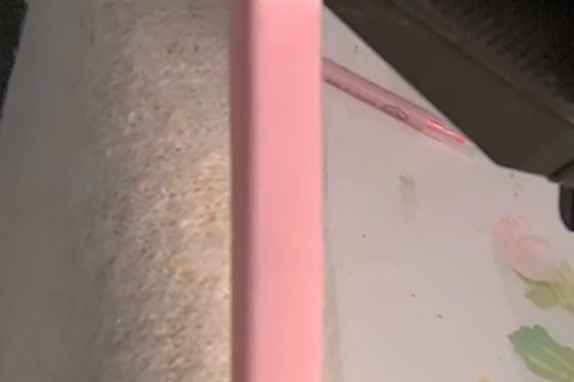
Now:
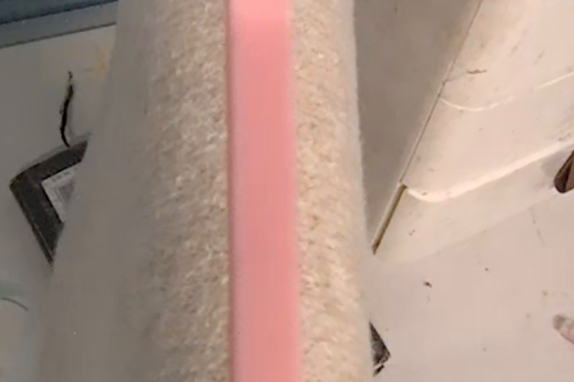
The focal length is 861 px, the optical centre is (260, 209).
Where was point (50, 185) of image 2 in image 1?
out of view
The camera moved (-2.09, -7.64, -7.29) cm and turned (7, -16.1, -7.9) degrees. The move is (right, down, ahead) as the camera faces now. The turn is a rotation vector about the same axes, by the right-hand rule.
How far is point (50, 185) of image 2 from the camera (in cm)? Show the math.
In image 1: out of view, so can't triangulate
Estimated depth ≈ 54.8 cm
